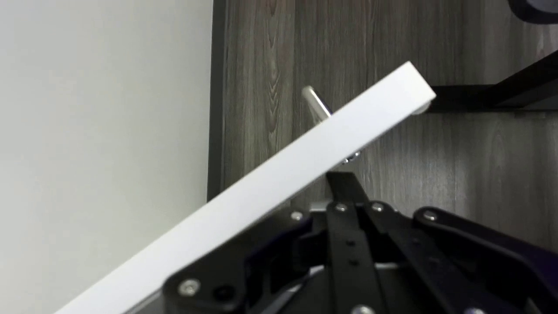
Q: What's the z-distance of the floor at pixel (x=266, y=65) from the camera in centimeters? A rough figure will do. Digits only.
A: 96
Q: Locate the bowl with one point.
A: bowl not visible
